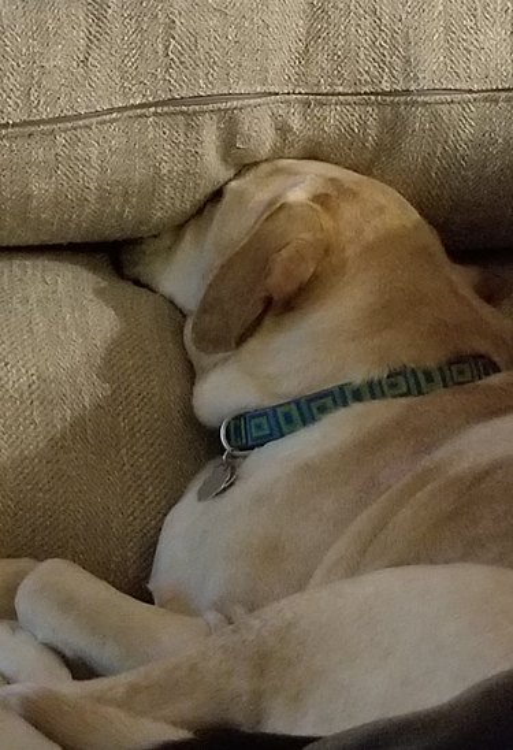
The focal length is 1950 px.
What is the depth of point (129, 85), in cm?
133.4
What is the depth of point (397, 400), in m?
1.327
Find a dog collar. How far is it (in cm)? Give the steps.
Location: (326, 404)
Endpoints: (200, 486), (487, 357)
Apparent size = √((487 - 200)² + (486 - 357)²) = 315 px
Real size ≈ 21.7 cm
Depth = focal length × real size / apparent size = 1950 × 21.7 / 315 = 134.3 cm
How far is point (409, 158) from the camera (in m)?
1.423
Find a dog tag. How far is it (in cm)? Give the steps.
Location: (218, 479)
Endpoints: (200, 501), (233, 460)
Apparent size = √((233 - 200)² + (501 - 460)²) = 53 px
Real size ≈ 3.6 cm
Depth = focal length × real size / apparent size = 1950 × 3.6 / 53 = 132.5 cm
